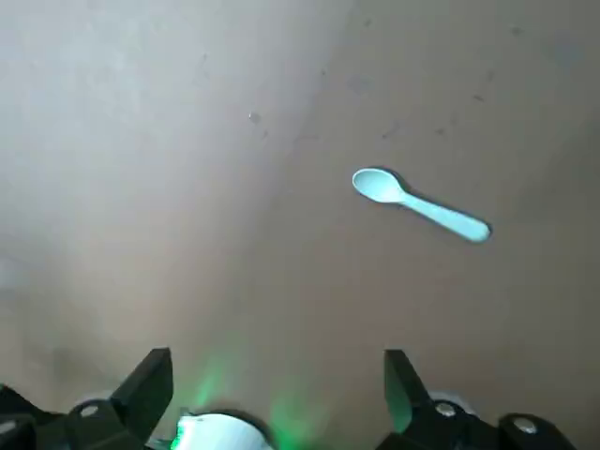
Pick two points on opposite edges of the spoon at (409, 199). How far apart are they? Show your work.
Physical span ≈ 16.2 cm
Endpoints: (355, 172), (487, 238)
Apparent span = sqrt((487 - 355)^2 + (238 - 172)^2) = 148 px
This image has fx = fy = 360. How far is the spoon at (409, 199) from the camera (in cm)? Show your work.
Distance from the camera = focal length * physical span / apparent span = 360 * 16.2 / 148 = 39.4 cm
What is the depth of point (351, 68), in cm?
33.9
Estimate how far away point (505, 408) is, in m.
0.522
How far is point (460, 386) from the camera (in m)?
0.515
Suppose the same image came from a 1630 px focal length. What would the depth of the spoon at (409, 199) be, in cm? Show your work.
Distance from the camera = focal length * physical span / apparent span = 1630 * 16.2 / 148 = 178.4 cm
